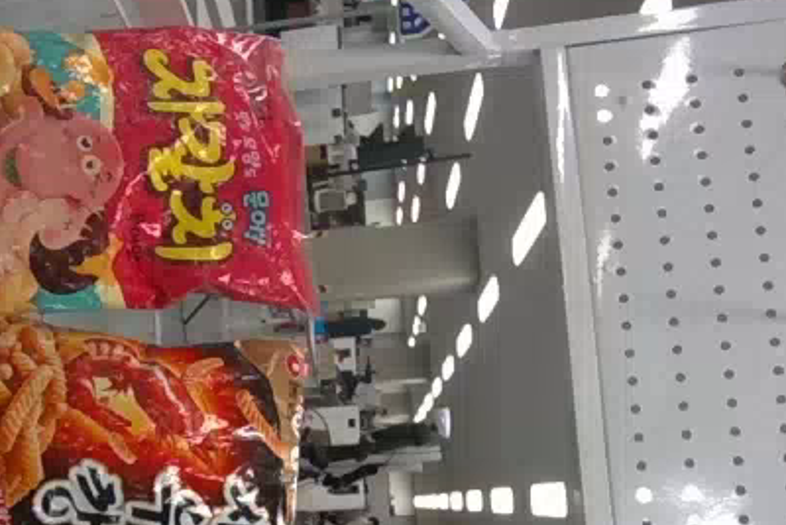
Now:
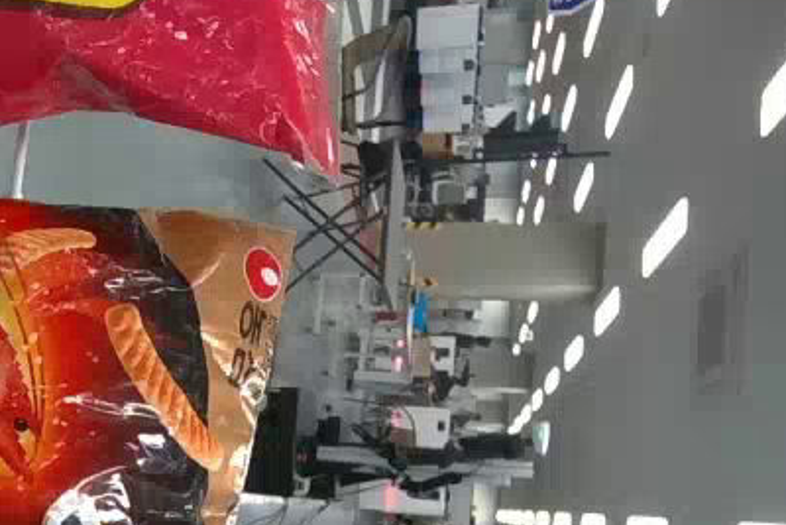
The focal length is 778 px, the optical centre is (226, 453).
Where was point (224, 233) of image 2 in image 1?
[274, 348]
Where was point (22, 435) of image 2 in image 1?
[210, 452]
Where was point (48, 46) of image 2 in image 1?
[194, 278]
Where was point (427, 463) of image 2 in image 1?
[345, 458]
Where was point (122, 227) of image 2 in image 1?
[231, 352]
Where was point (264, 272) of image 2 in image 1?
[293, 365]
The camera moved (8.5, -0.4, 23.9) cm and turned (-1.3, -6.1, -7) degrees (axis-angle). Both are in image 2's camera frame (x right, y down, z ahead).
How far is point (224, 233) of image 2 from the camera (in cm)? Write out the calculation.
Match in image 1: (274, 348)
Lens distortion: small
With the camera's turn undone = (274, 348) rotated by (1.3, 6.1, 7) degrees = (372, 340)
Disparity in x = 372 - 224 = 148 px
Pixels from centre = 372 - 226 = 146 px
Depth = (focal length * move right - pixels from centre * move ahead) / disparity = (778 * 8.5 - 146 * 23.9) / 148 = (6613 - 3489.4) / 148 = 3123.6 / 148 = 21.1 cm
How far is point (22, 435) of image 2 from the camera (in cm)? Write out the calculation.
Match in image 1: (210, 452)
Lens distortion: small
With the camera's turn undone = (210, 452) rotated by (1.3, 6.1, 7) degrees = (294, 437)
Disparity in x = 294 - 22 = 272 px
Pixels from centre = 294 - 226 = 68 px
Depth = (focal length * move right - pixels from centre * move ahead) / disparity = (778 * 8.5 - 68 * 23.9) / 272 = (6613 - 1625.2) / 272 = 4987.8 / 272 = 18.3 cm
